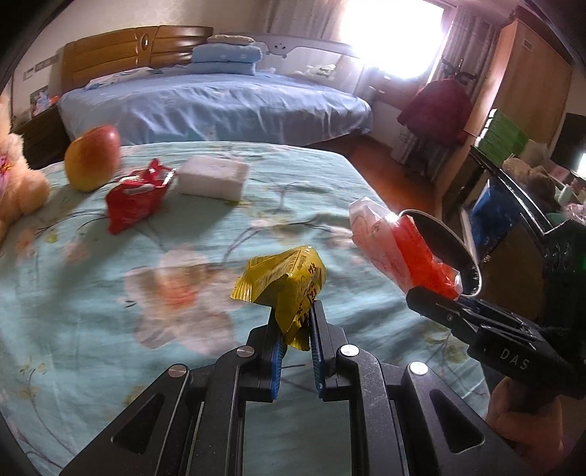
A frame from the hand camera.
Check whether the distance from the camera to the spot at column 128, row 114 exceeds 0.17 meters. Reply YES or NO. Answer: YES
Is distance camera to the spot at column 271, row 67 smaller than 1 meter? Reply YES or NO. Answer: NO
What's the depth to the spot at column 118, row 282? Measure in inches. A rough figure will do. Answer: 6
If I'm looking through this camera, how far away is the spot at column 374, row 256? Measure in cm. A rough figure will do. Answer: 17
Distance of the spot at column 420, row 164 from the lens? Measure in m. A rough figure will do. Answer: 2.03
